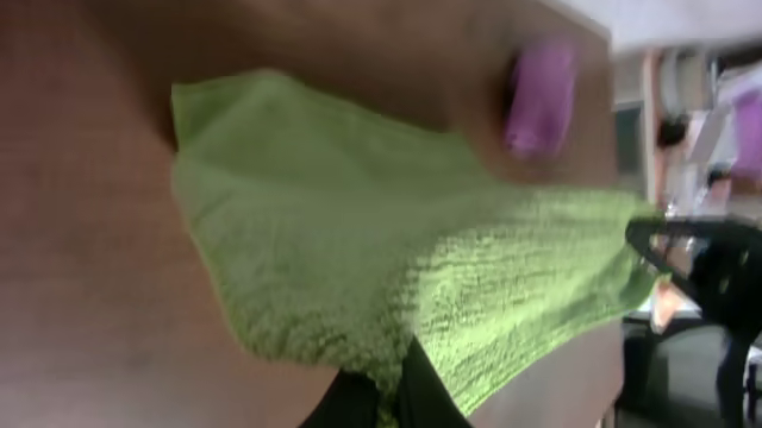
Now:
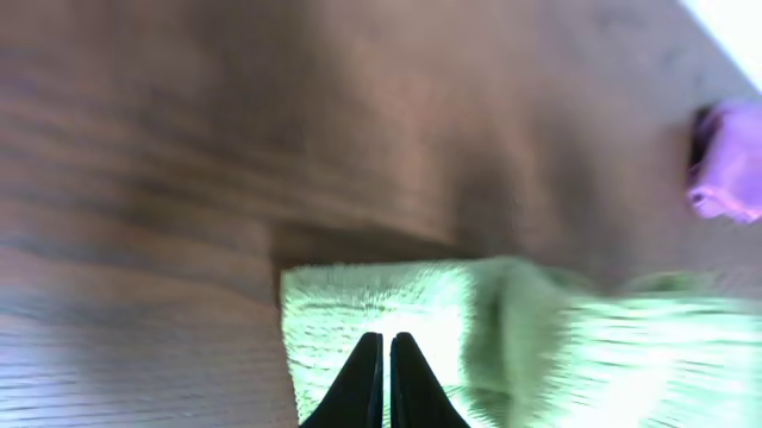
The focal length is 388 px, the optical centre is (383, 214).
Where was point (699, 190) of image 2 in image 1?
[511, 133]
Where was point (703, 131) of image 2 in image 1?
[512, 80]
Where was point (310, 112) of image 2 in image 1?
[97, 211]
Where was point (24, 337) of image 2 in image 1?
out of view
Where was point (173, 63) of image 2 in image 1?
out of view
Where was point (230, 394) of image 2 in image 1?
out of view
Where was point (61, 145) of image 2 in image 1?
out of view
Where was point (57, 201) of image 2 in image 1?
out of view
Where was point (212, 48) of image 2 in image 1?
out of view
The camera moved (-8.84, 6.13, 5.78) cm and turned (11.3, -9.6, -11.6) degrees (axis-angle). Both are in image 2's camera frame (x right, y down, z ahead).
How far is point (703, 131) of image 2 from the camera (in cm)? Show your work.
In image 1: (512, 80)
Lens distortion: small
Corrected for the turn = (512, 80) rotated by (-11.3, 9.6, 11.6) degrees = (600, 190)
Parallax in x = 600 − 703 = -103 px
Pixels from centre = 600 − 383 = 217 px
Depth = (focal length × move right − pixels from centre × move ahead) / parallax = (388 × (-8.84) − 217 × 5.78) / (-103) = (-3429.92 − 1254.26) / (-103) = -4684.18 / (-103) = 45.5 cm
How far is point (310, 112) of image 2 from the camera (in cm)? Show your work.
In image 1: (97, 211)
Lens distortion: small
Corrected for the turn = (97, 211) rotated by (-11.3, 9.6, 11.6) degrees = (184, 238)
Parallax in x = 184 − 310 = -126 px
Pixels from centre = 184 − 383 = -199 px
Depth = (focal length × move right − pixels from centre × move ahead) / parallax = (388 × (-8.84) − (-199) × 5.78) / (-126) = (-3429.92 − (-1150.22)) / (-126) = -2279.7 / (-126) = 18.1 cm
